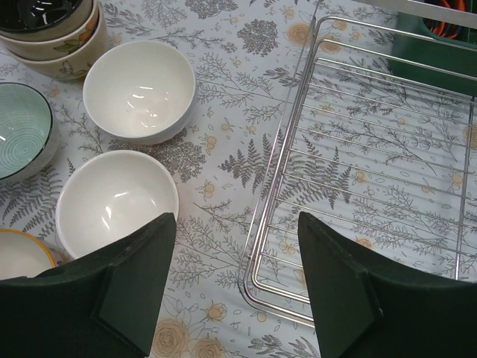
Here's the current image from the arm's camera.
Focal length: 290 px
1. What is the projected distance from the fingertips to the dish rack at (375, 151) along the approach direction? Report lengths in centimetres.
17.6cm
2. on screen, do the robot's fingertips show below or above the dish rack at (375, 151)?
below
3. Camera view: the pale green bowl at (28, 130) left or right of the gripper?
left
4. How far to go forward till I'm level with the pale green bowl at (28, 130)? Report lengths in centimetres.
18.5cm
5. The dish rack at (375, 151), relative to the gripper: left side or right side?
right
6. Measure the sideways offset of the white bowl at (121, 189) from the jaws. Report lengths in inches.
left by 5.2in
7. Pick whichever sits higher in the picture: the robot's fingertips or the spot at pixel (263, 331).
the robot's fingertips
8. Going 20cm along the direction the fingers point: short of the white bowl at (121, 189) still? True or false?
false
